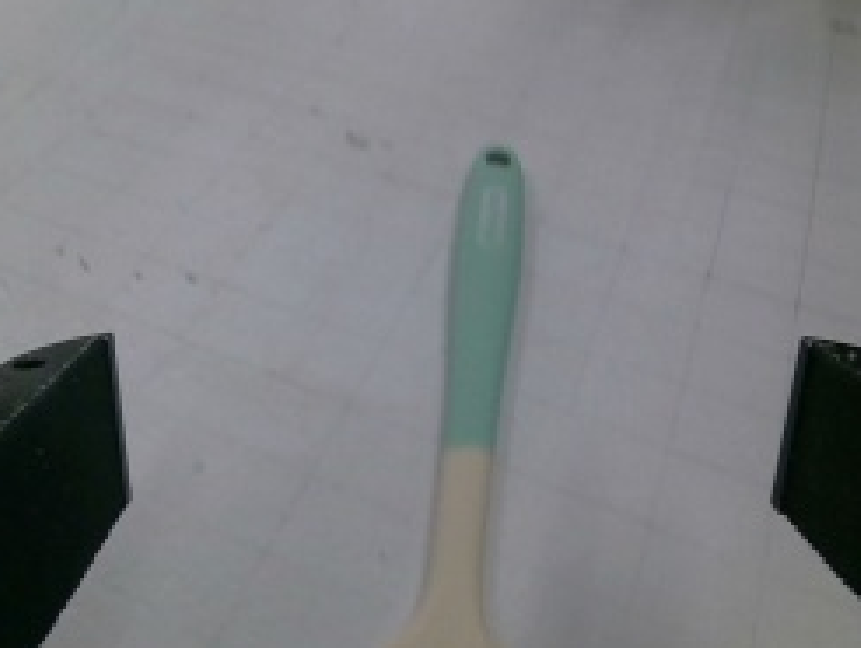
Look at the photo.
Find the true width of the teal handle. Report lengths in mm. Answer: Something like 17 millimeters.
